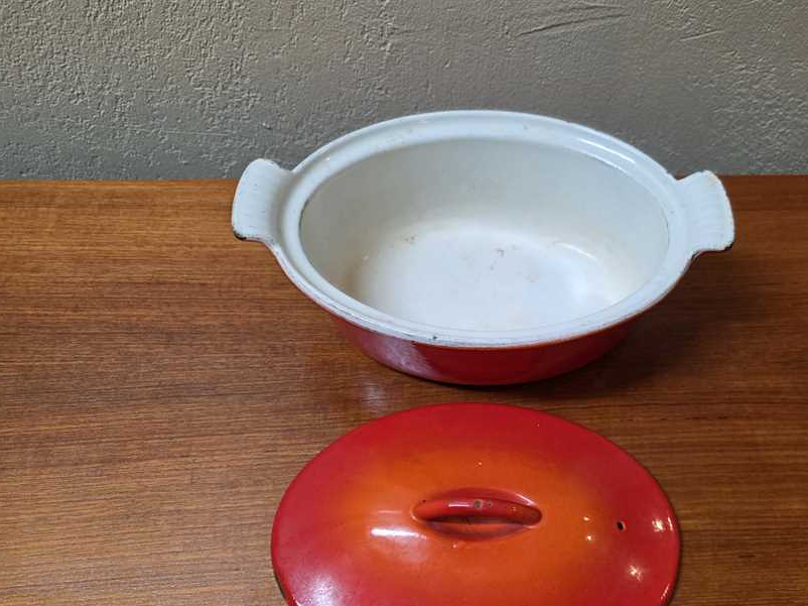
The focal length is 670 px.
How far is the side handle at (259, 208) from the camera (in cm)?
45.7
